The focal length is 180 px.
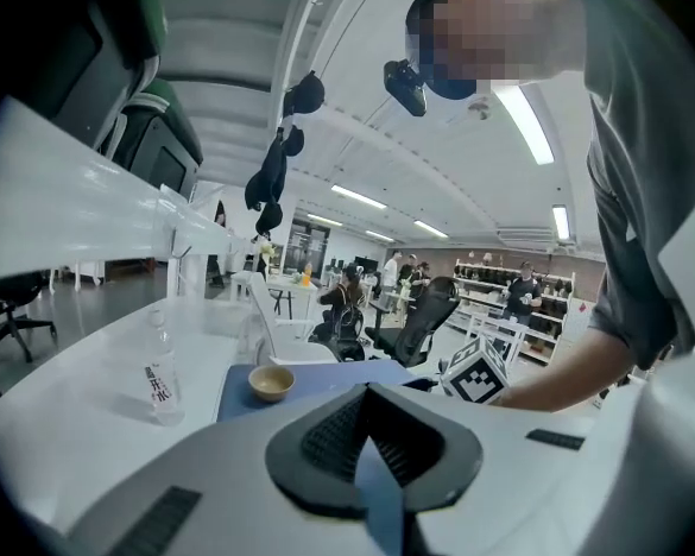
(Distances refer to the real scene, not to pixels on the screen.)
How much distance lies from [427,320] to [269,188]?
1349 millimetres

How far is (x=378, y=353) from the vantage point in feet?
6.815

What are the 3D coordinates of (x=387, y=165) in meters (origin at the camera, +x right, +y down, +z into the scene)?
(0.659, -1.940, 2.769)

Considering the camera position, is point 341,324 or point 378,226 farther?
point 378,226

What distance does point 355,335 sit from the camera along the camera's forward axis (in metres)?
2.066

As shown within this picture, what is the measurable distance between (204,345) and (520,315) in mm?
3394

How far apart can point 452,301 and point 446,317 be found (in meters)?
0.233

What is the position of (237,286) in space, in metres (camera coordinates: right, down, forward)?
(-1.031, 0.071, 1.543)

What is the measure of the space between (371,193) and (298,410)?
4.447 m

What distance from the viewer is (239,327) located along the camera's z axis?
0.817 meters

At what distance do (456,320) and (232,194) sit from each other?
21.607 feet

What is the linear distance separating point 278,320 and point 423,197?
12.138 ft

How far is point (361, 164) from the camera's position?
2948mm

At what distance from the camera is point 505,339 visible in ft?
6.184

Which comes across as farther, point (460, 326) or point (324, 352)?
point (460, 326)

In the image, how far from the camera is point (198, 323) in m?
0.721

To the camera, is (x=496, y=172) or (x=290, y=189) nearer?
(x=496, y=172)

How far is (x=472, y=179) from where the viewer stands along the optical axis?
2348mm

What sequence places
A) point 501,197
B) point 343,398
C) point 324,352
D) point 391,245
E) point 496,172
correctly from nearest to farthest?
point 343,398 < point 324,352 < point 496,172 < point 501,197 < point 391,245

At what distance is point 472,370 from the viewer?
0.173 metres

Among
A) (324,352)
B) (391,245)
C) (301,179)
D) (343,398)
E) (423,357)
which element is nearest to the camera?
(343,398)

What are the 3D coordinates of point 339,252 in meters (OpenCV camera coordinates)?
(-0.243, -0.740, 5.151)

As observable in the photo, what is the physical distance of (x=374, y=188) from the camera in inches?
145.88
